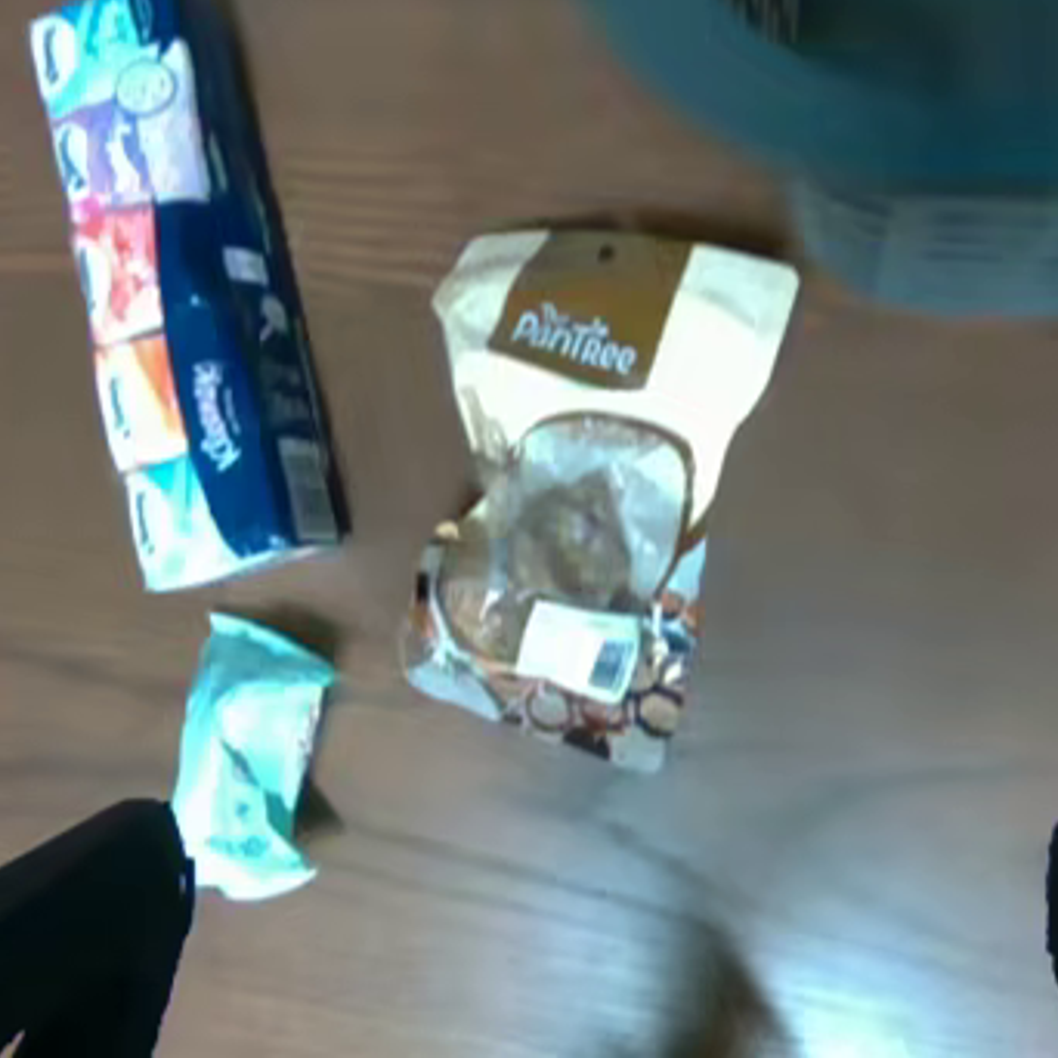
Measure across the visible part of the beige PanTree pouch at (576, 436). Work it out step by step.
Real size ~ 21.0 cm
Edges: (501, 719), (631, 236)
Apparent size = sqrt((631 - 501)**2 + (719 - 236)**2) = 500 px
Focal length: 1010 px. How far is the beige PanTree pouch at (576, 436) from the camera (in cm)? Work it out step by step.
Distance from the camera = focal length * real size / apparent size = 1010 * 21.0 / 500 = 42.4 cm
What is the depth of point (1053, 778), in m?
0.412
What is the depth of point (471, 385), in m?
0.412
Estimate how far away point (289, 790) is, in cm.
44.4
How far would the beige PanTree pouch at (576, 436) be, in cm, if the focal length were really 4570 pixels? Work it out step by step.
Distance from the camera = focal length * real size / apparent size = 4570 * 21.0 / 500 = 191.9 cm
